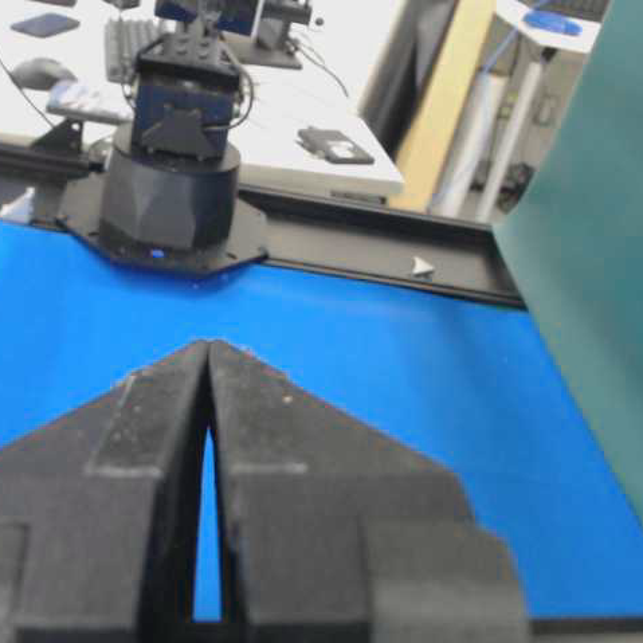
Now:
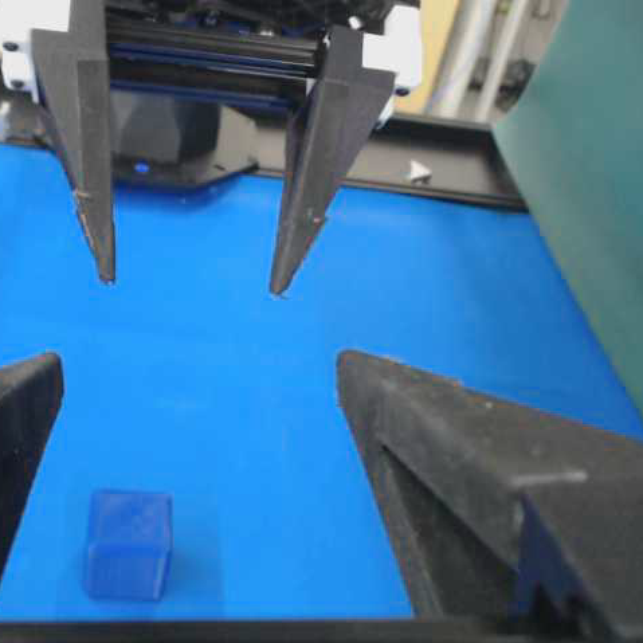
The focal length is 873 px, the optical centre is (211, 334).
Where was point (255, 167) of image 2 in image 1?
[265, 256]
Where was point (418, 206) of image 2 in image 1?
[420, 299]
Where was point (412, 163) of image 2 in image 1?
[416, 259]
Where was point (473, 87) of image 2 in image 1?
[474, 189]
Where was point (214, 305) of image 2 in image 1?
hidden
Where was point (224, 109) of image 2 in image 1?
[238, 201]
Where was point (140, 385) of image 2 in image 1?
hidden
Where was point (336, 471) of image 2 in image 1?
hidden
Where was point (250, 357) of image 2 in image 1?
hidden
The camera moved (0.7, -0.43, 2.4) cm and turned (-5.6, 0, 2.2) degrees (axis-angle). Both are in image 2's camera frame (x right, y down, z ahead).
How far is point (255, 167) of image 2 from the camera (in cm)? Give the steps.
Same point in image 1: (265, 256)
Lens distortion: small
Without the rotation = (265, 256) rotated by (5.6, 0, -2.2) degrees = (261, 167)
Parallax in x = 261 - 255 = 6 px, too small to triangulate
Depth by eye ≈ 78.2 cm
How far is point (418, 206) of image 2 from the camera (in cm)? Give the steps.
Same point in image 1: (420, 299)
Lens distortion: small
Without the rotation = (420, 299) rotated by (5.6, 0, -2.2) degrees = (419, 205)
Parallax in x = 419 - 418 = 1 px, too small to triangulate
Depth by eye ≈ 79.4 cm
